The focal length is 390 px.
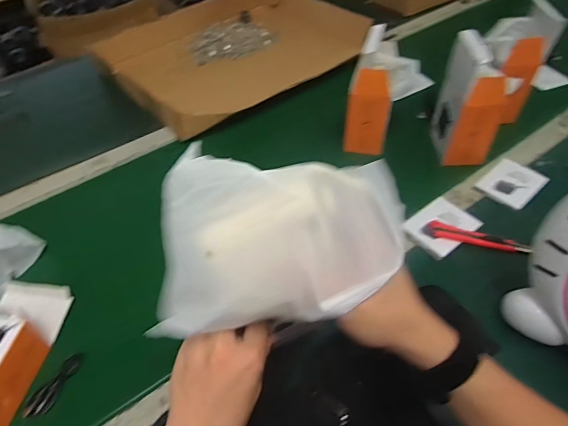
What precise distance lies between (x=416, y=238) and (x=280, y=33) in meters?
0.726

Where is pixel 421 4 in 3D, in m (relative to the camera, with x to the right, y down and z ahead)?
(0.361, -0.548, 1.096)

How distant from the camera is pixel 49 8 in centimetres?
164.3

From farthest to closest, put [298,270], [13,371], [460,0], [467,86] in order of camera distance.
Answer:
[460,0]
[467,86]
[13,371]
[298,270]

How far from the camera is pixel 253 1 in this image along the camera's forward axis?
3.597 feet

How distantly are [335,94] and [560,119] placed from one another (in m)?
0.418

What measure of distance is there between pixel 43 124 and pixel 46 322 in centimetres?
48.8

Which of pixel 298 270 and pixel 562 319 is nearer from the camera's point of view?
pixel 298 270

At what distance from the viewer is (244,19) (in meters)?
1.060

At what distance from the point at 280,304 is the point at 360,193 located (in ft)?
0.301

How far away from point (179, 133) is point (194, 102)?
410mm

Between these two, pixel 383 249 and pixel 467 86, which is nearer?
pixel 383 249

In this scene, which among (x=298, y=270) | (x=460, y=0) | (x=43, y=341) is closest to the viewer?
(x=298, y=270)

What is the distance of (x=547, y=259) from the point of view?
15.07 inches

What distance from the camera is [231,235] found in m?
0.250

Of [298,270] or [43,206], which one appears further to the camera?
[43,206]

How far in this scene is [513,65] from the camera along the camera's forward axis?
2.347ft

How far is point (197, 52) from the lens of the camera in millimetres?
962

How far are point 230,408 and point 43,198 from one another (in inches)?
20.49

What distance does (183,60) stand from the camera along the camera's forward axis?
1.045 meters

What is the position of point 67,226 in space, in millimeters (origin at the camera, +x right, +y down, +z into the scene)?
(-362, 24, 639)

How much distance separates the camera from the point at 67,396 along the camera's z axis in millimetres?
554

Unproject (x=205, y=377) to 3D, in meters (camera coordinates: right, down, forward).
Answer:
(-0.059, 0.124, 0.282)
